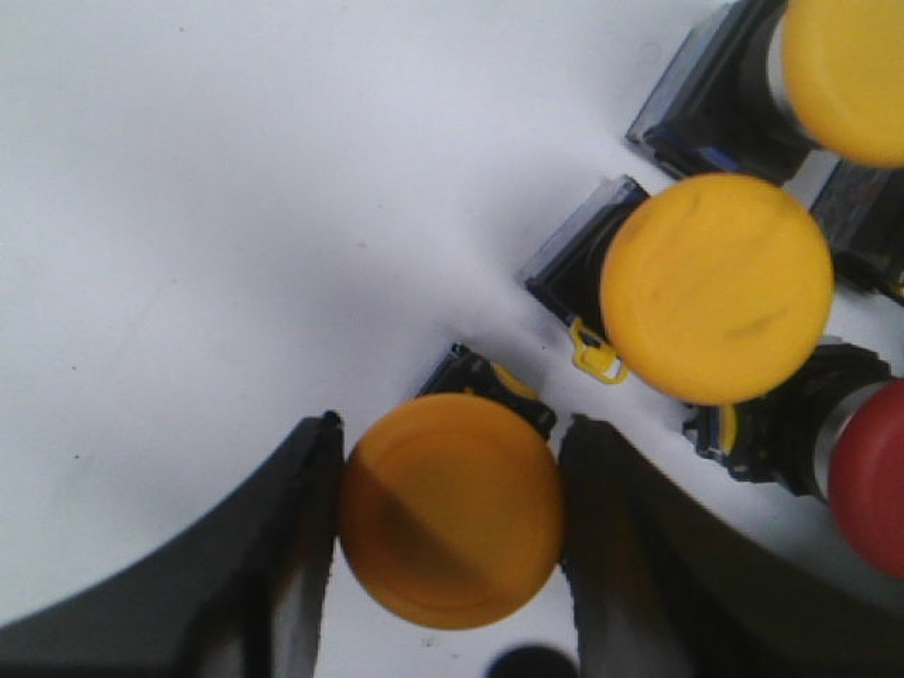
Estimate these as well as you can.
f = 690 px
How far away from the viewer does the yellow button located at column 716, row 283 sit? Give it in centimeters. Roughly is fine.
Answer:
11 cm
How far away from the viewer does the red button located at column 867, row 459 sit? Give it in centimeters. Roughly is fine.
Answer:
12 cm
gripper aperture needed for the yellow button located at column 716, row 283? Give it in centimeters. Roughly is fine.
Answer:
4 cm
